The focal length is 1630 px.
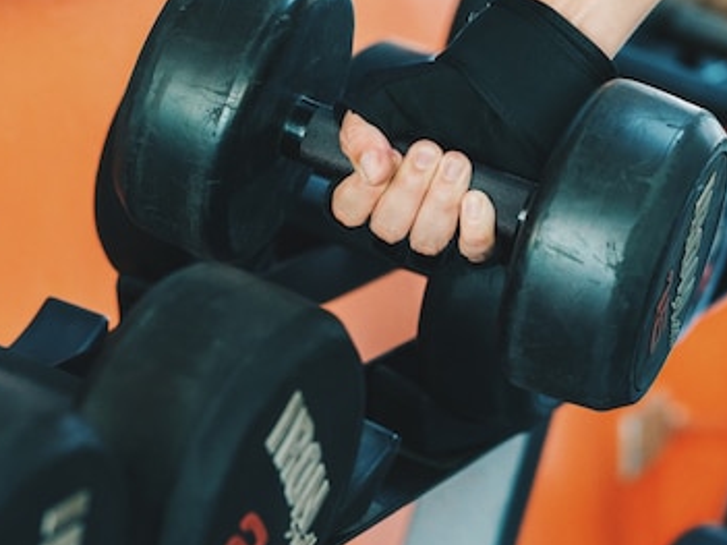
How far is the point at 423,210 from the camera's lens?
84cm

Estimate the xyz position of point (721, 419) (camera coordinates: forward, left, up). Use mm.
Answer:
(2238, -483, -199)

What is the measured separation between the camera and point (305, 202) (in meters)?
1.03

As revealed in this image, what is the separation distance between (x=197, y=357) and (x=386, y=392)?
0.99 feet

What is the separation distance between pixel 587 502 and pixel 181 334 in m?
1.43

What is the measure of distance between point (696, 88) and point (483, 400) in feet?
1.77

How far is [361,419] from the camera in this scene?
732mm

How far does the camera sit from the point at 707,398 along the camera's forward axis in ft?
7.15

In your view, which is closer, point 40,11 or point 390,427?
point 390,427

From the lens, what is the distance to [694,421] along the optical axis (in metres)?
2.17

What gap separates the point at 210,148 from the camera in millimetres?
828

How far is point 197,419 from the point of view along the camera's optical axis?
626 millimetres

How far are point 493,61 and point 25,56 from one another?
0.48 metres

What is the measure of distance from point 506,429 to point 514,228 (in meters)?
0.19

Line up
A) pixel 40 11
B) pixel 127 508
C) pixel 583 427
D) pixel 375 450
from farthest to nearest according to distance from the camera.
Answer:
pixel 583 427
pixel 40 11
pixel 375 450
pixel 127 508

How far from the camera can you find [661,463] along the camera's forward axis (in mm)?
2152

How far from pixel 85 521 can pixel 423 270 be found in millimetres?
352

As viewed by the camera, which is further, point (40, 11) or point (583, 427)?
point (583, 427)

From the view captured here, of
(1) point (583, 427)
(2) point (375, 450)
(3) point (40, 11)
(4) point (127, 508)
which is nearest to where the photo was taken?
(4) point (127, 508)

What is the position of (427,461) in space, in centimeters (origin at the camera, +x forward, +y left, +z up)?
(89, -3, -10)

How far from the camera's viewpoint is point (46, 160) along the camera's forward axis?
4.16ft

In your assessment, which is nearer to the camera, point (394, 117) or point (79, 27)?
point (394, 117)

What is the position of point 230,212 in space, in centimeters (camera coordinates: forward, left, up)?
(88, 7, 3)
